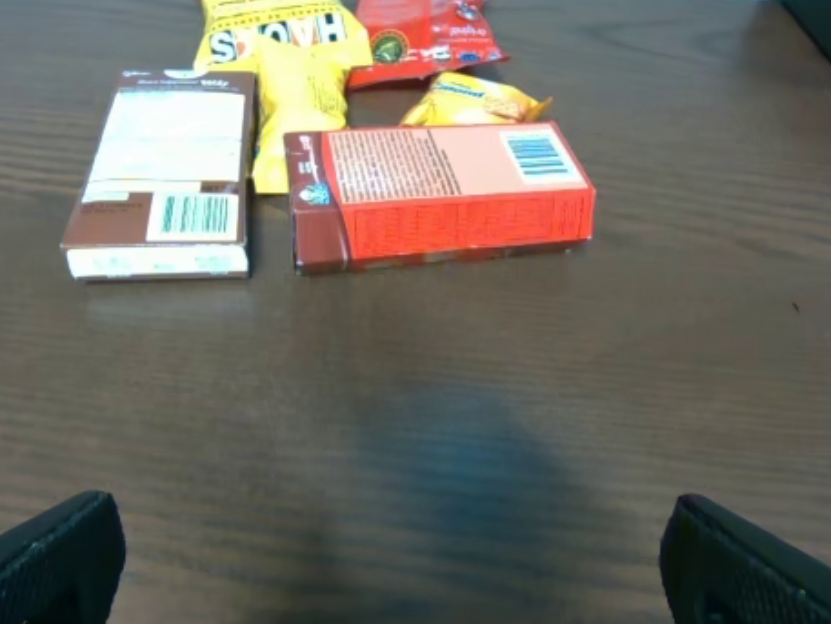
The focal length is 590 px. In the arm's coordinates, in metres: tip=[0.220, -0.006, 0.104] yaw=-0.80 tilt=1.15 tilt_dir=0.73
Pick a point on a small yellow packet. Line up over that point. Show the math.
Small yellow packet: pixel (300, 71)
Spot straight below the gripper: below the picture
Error right in the picture ≈ -0.044 m
Error up in the picture ≈ 0.281 m
Picture right, in the arm's axes = (cos(yaw), sin(yaw)) = (cos(-0.80), sin(-0.80)) = (0.697, -0.717)
Picture up, in the arm's axes = (-sin(yaw), cos(yaw)) = (0.717, 0.697)
Move = error right × picture right + error up × picture up = -0.044 × (0.697, -0.717) + 0.281 × (0.717, 0.697) = (0.171, 0.227) m
Goal = tip + move = (0.220, -0.006) + (0.171, 0.227) = (0.391, 0.221) m
Distance to move = √(0.171² + 0.227²) = 0.284 m
Lined up already (within 0.02 m)? 0.284 ≥ 0.02, so no
